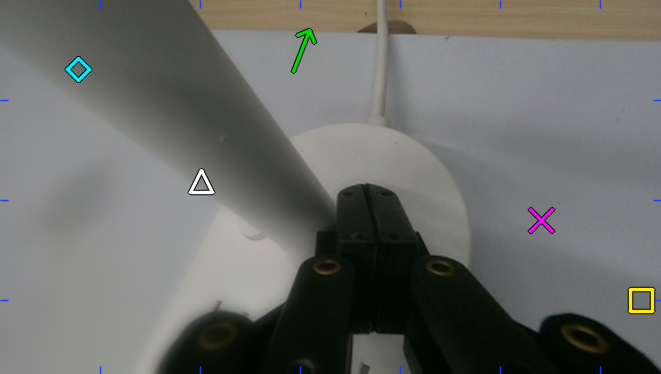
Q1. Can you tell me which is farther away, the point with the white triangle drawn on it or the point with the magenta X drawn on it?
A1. the point with the magenta X drawn on it

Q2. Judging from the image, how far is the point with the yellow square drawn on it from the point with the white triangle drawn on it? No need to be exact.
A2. 14 cm

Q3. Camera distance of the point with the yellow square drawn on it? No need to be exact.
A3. 11 cm

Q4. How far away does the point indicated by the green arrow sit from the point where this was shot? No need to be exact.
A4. 26 cm

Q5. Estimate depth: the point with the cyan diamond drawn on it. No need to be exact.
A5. 4 cm

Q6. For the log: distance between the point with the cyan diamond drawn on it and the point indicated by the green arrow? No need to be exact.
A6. 24 cm

